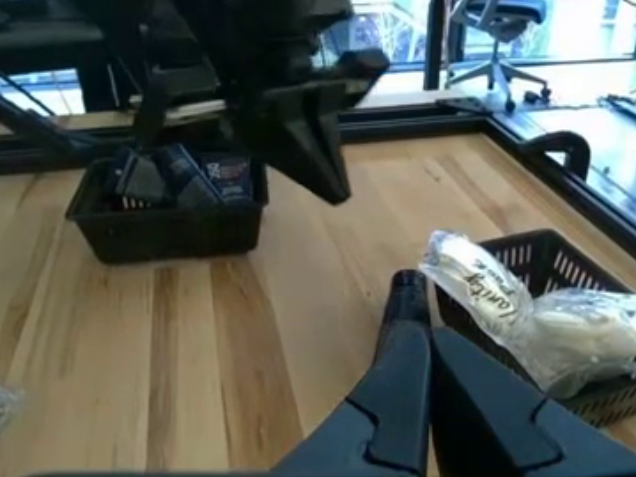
Identify whichever of pixel [287, 210] and pixel [495, 29] lies farther from the camera.
Answer: Pixel [495, 29].
Identify whichever of pixel [608, 11] and pixel [85, 422] lies farther from the camera.
Answer: Pixel [608, 11].
Identify whichever of pixel [31, 165] and pixel [546, 341] lies farther from the camera.
Answer: Pixel [31, 165].
What's the distance to pixel [85, 151] from the camera position?
Answer: 65.2 cm.
